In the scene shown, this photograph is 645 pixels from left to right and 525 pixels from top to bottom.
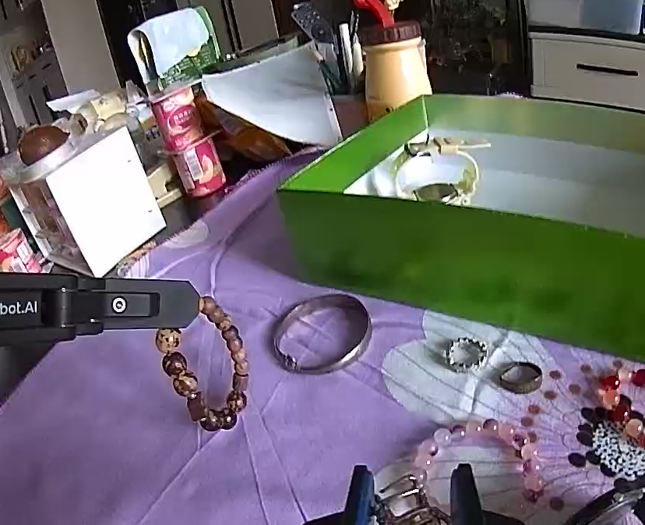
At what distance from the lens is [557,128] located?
0.36 m

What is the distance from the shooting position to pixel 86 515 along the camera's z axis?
217mm

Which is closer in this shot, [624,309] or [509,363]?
[624,309]

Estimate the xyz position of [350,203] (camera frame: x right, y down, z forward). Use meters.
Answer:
(0.015, -0.033, 0.268)

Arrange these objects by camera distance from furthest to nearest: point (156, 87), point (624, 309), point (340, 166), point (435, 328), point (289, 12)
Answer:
point (289, 12) → point (156, 87) → point (340, 166) → point (435, 328) → point (624, 309)

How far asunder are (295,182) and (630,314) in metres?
0.21

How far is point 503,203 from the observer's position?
365 mm

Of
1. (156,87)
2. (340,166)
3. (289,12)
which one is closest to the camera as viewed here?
(340,166)

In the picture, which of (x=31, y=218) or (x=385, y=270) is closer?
(x=385, y=270)

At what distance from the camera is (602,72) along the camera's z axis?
1.51 meters

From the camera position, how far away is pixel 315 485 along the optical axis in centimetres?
20.1

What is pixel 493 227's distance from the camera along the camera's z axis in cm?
21.9

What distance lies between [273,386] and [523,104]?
30.1cm

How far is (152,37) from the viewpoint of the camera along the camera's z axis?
1.914 feet

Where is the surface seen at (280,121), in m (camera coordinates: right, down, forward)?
(-0.048, -0.151, 0.499)

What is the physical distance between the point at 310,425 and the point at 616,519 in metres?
0.15

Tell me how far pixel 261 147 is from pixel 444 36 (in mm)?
1670

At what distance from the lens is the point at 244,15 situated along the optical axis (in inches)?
103.20

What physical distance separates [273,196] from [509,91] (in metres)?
1.76

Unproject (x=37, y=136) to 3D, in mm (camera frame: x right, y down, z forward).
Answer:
(-290, -139, 413)

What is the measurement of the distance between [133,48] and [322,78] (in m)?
0.27

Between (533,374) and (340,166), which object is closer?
(533,374)

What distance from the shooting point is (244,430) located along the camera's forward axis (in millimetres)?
239
